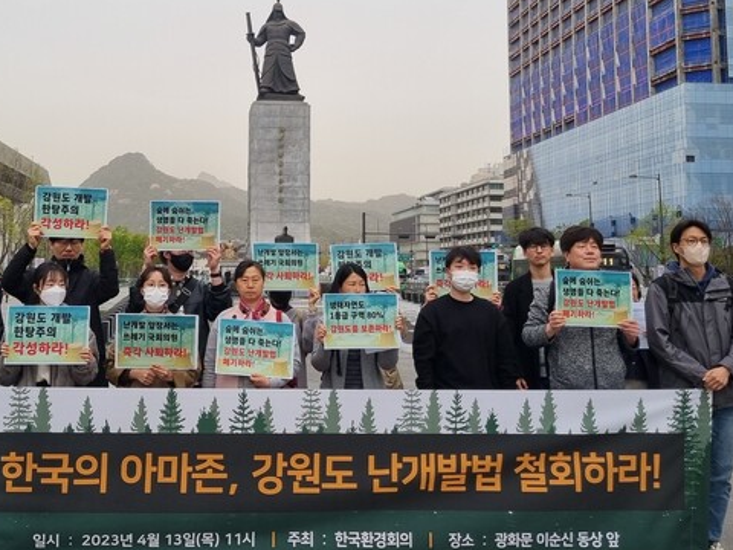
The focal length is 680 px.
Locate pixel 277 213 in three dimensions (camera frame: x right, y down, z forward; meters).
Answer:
(-2.74, -1.89, 20.57)

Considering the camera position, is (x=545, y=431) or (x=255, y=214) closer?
(x=545, y=431)

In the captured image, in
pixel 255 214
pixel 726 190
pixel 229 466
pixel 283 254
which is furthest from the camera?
pixel 726 190

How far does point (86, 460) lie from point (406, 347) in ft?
40.5

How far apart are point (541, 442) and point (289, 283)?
2146mm

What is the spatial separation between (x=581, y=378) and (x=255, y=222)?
55.7 ft

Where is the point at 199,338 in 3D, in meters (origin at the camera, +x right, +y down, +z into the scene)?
(-1.18, 0.45, 4.71)

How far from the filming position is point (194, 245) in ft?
16.5

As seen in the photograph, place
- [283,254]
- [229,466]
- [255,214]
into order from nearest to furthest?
[229,466]
[283,254]
[255,214]

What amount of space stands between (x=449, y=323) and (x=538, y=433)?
84 cm

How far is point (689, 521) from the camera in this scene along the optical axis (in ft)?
13.6

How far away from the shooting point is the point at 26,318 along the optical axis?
3.89 m

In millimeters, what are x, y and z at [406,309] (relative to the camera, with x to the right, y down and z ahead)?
(1574, 1356, 26872)

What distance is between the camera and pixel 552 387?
14.7ft

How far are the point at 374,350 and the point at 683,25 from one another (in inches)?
3282

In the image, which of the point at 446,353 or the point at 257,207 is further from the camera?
the point at 257,207

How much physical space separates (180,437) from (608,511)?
2.52 meters

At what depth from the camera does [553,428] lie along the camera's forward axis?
4.06 m

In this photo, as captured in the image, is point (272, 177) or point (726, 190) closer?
point (272, 177)

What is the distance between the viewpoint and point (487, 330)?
434cm

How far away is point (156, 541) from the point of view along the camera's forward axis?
3737 millimetres

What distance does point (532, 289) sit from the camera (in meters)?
5.04

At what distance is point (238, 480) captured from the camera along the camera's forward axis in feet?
12.5
